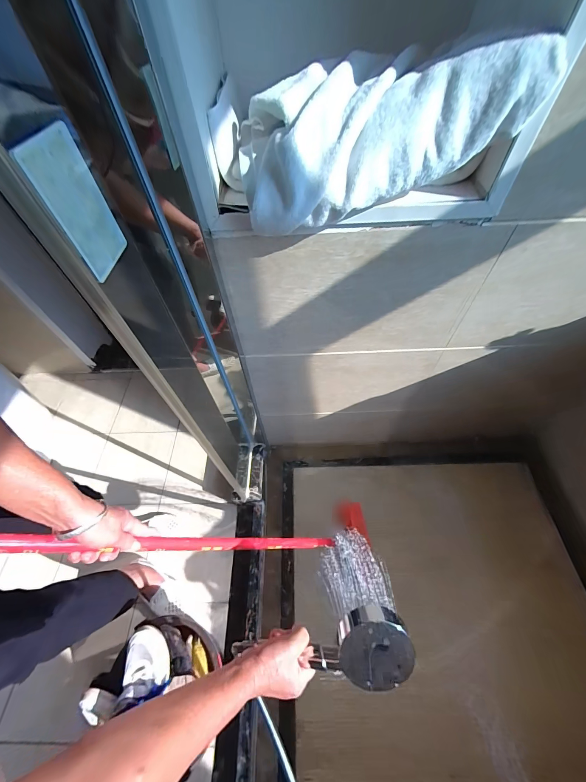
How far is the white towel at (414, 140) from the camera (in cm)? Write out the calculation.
Edge pixels: (223, 176), (566, 43)
Physical size ≈ 49.0 cm
Size in pixels = √((566 - 223)² + (176 - 43)²) = 368 px
Focal length ≈ 290 px
Depth = focal length × physical size / size in pixels = 290 × 49.0 / 368 = 38.6 cm
